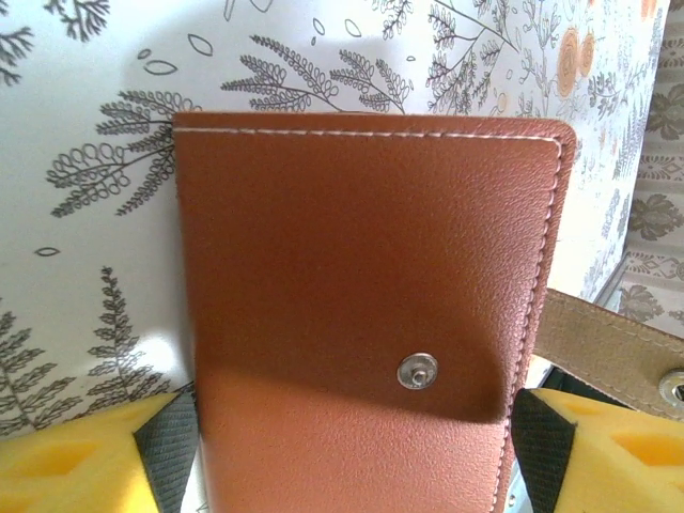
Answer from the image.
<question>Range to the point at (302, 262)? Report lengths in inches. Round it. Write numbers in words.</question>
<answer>three inches</answer>
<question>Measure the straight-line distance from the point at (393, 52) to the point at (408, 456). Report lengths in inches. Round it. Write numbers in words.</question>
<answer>five inches</answer>
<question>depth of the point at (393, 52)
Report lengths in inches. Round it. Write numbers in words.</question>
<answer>five inches</answer>
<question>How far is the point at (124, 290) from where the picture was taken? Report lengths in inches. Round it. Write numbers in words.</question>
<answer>three inches</answer>
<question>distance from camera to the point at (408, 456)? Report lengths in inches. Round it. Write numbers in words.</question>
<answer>four inches</answer>
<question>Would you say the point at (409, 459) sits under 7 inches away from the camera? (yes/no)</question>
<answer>yes</answer>
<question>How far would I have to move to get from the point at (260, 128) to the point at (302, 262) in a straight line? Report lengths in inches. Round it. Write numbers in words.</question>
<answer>one inch</answer>
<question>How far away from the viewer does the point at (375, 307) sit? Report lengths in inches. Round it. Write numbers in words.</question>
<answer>three inches</answer>
